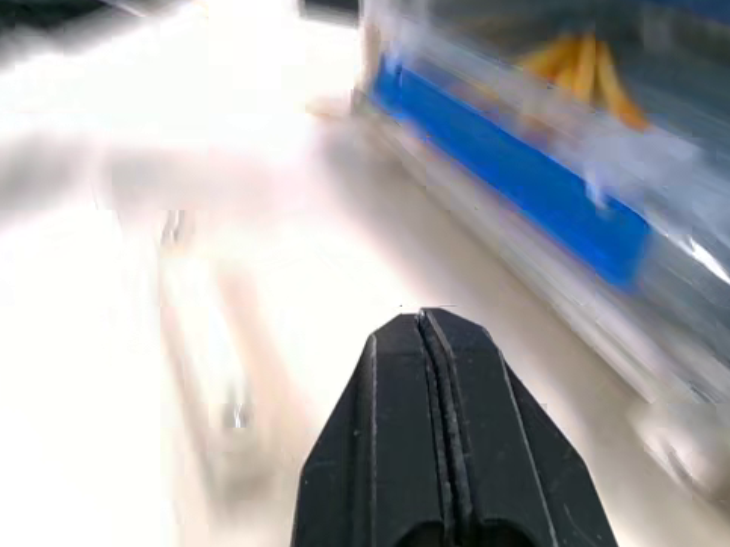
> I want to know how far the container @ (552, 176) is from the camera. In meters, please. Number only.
0.18
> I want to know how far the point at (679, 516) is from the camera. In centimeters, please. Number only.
16
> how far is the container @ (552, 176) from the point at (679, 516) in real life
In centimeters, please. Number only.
10
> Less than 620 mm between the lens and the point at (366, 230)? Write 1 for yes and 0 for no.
1
